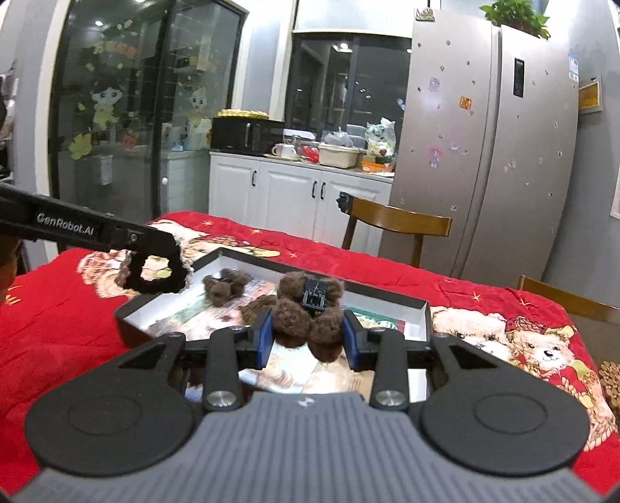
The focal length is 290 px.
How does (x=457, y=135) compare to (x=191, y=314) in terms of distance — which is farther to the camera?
(x=457, y=135)

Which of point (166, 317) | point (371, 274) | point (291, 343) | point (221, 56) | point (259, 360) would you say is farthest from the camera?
point (221, 56)

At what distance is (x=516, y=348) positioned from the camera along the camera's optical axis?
321 mm

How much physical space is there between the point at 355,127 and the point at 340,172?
441 millimetres

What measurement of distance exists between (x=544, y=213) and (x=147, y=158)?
2.355 metres

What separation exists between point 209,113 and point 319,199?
46.29 inches

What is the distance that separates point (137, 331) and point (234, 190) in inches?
75.55

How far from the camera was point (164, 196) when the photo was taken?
189.1cm

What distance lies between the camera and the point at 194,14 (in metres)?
1.484

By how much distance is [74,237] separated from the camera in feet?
0.357

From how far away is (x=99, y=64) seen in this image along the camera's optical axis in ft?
3.436

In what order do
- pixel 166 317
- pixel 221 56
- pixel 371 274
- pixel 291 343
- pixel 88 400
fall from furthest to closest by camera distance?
pixel 221 56 → pixel 371 274 → pixel 166 317 → pixel 291 343 → pixel 88 400

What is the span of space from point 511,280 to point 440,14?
1380 mm

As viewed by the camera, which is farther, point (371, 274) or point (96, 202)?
point (96, 202)

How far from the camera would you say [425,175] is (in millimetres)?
1245

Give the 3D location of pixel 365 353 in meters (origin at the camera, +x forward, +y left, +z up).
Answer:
(0.095, -0.021, -0.038)

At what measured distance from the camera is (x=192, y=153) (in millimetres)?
2024

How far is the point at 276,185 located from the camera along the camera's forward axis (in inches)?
75.60

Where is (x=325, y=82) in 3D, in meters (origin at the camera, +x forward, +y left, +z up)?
(2.084, -0.150, 1.328)

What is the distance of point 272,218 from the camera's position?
6.613 feet

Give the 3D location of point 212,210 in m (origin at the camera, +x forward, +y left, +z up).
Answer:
(2.208, 0.752, 0.281)

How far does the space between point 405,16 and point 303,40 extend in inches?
34.89
